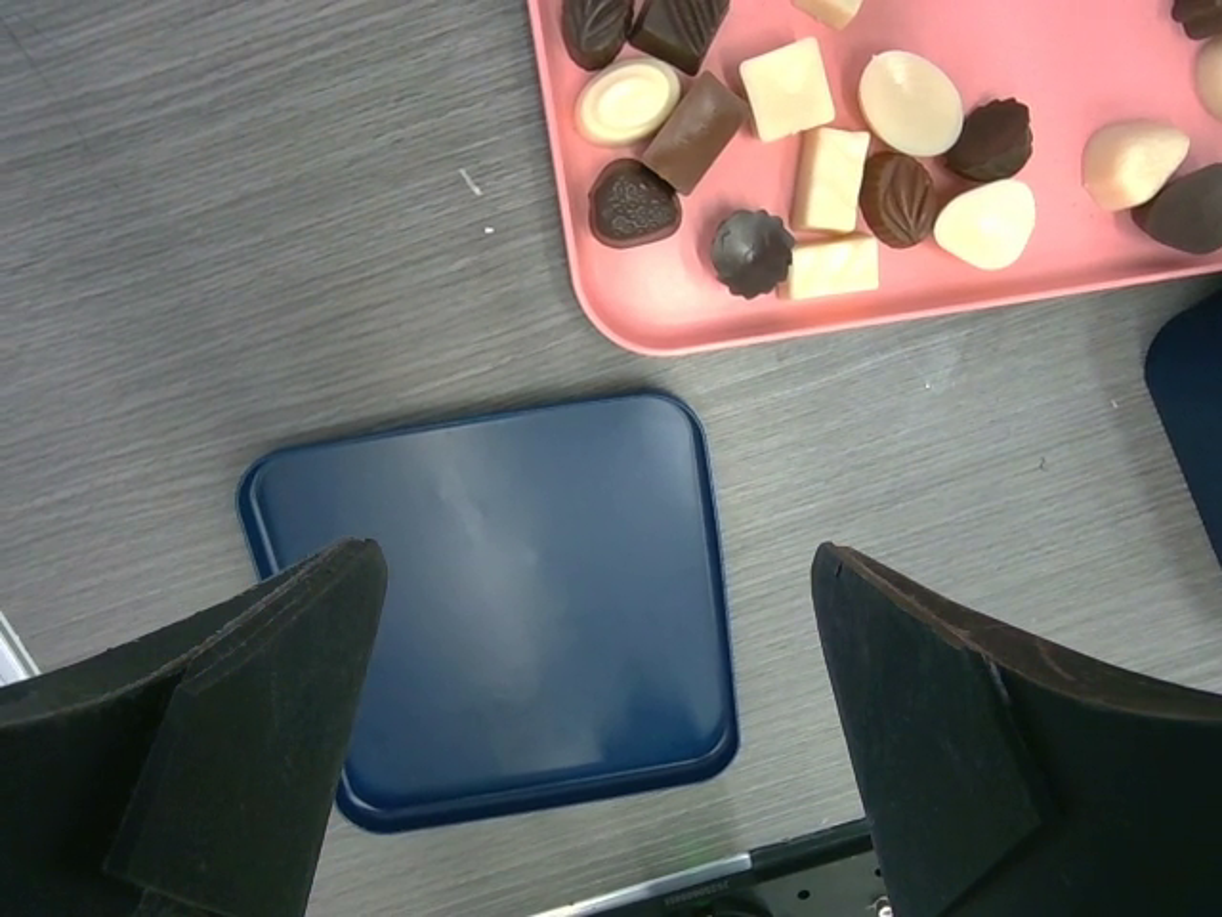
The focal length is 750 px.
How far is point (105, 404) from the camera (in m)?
0.285
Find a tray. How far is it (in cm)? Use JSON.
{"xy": [1089, 62], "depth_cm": 26.8}
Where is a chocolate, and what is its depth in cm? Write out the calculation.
Location: (990, 151)
Edges: (989, 102), (989, 180)
Apparent size = 180 − 102 = 78 px
True size ≈ 2.7 cm
Distance from the camera = focal length × true size / apparent size = 750 × 2.7 / 78 = 26.0 cm
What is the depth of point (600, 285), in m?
0.281
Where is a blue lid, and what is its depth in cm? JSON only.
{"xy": [548, 669], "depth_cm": 33.2}
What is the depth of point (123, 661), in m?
0.083
